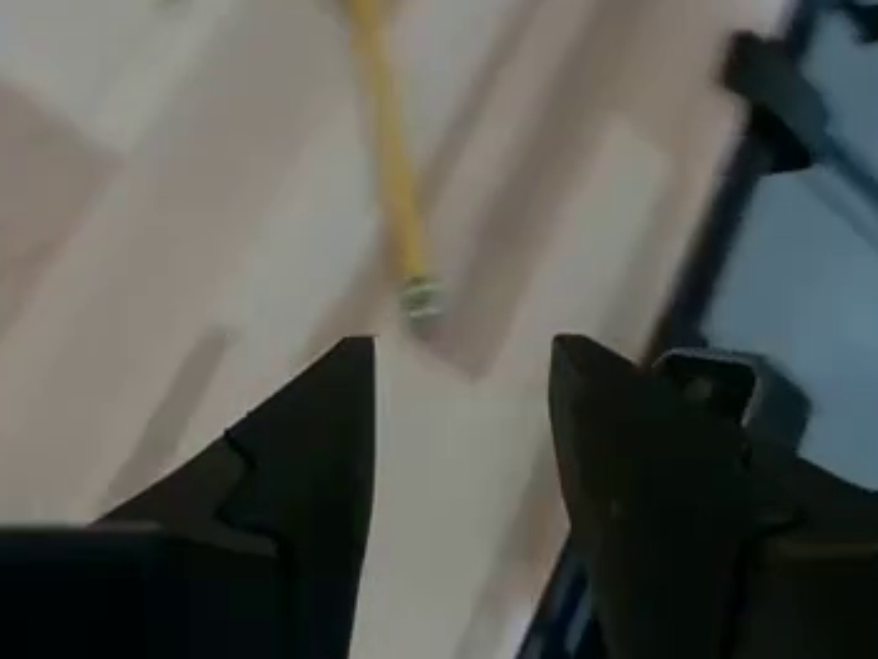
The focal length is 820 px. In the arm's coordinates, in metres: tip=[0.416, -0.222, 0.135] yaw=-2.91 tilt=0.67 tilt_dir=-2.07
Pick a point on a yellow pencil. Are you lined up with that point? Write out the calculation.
Yellow pencil: at (361, 26)
Going straight down, the gripper lands at: (204, 356)
Error right in the image: about 0.047 m
Error up in the image: about 0.105 m
Image right, in the arm's axes = (cos(yaw), sin(yaw)) = (cos(-2.91), sin(-2.91)) = (-0.973, -0.230)
Image up, in the arm's axes = (-sin(yaw), cos(yaw)) = (0.230, -0.973)
Move = error right * image right + error up * image up = 0.047 * (-0.973, -0.230) + 0.105 * (0.230, -0.973) = (-0.022, -0.113) m
New position = tip + move = (0.416, -0.222) + (-0.022, -0.113) = (0.394, -0.335) m
Distance to move = sqrt((-0.022)^2 + (-0.113)^2) = 0.115 m
Lined up (within 0.02 m)? 0.115 >= 0.02, so no
